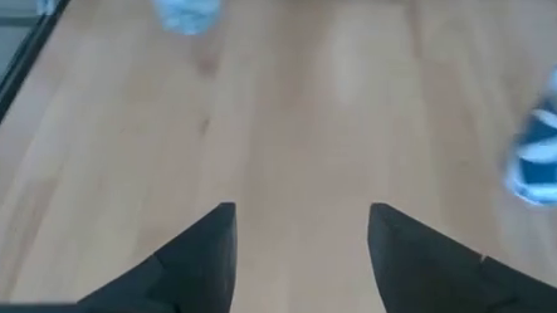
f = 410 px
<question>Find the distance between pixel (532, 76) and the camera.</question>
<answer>0.495 meters</answer>
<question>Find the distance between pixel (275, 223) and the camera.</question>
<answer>0.376 meters</answer>
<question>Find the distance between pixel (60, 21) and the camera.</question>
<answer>0.531 meters</answer>
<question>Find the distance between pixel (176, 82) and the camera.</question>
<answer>0.472 meters</answer>
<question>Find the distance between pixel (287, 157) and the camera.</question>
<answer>0.417 meters</answer>
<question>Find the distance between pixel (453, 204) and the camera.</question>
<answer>0.394 meters</answer>
